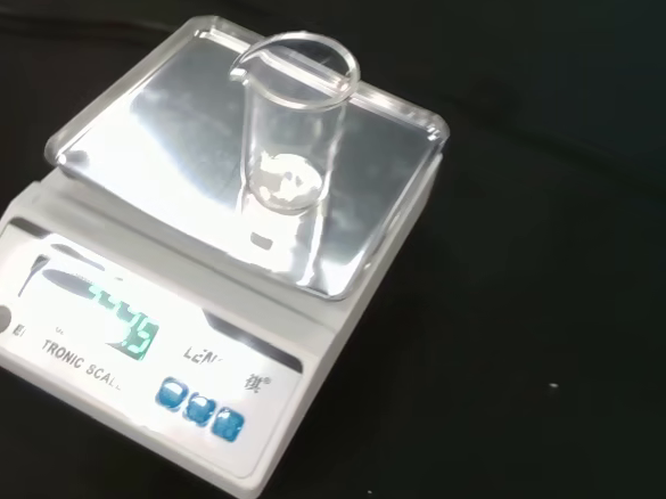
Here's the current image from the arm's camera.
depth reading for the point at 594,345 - 44.4 centimeters.
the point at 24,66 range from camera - 51.4 centimeters.
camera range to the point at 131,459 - 36.5 centimeters.
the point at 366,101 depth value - 43.1 centimeters.
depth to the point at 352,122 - 42.1 centimeters.
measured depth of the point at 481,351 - 43.0 centimeters.
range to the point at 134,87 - 41.0 centimeters.
